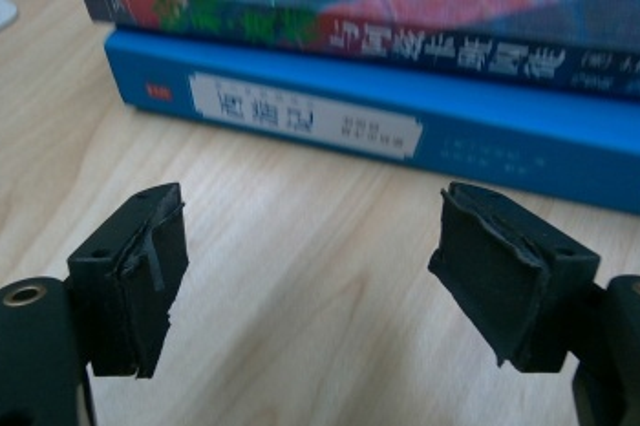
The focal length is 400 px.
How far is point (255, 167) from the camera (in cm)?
15.5
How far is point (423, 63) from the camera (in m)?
0.127
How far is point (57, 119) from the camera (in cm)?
17.4
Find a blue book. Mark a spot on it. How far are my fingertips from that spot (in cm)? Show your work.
Where the fingertips would meet: pixel (304, 202), depth ≈ 10.8 cm
Blue book: pixel (375, 117), depth ≈ 13.4 cm
Ahead = object depth - fingertip depth = 13.4 - 10.8 = 2.6 cm
Right of the fingertips ≈ 2.5 cm
Down from the fingertips ≈ -3.0 cm
Total distance = √(ahead² + right² + down²) = √(2.6² + 2.5² + (-3.0)²) = 4.7 cm
